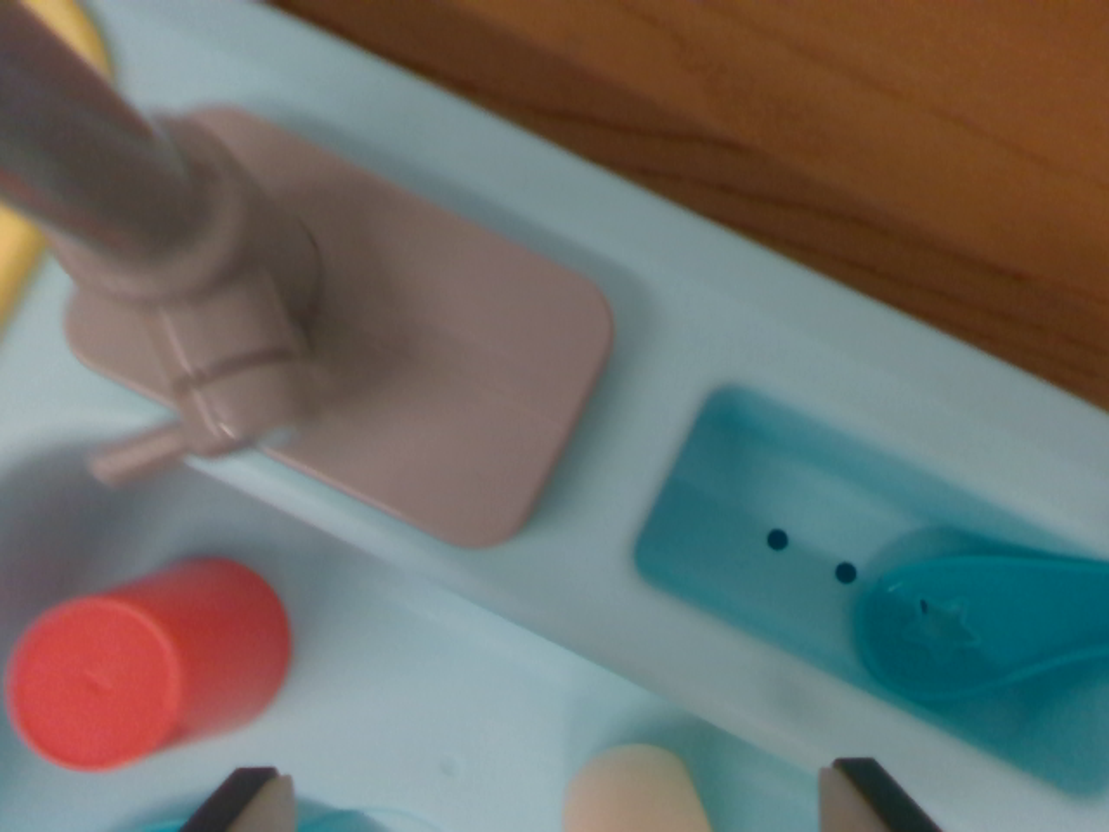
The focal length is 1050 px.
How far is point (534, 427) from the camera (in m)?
0.17
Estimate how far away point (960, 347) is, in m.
0.19
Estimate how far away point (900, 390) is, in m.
0.19
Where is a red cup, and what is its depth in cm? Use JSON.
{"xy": [148, 666], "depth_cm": 19.1}
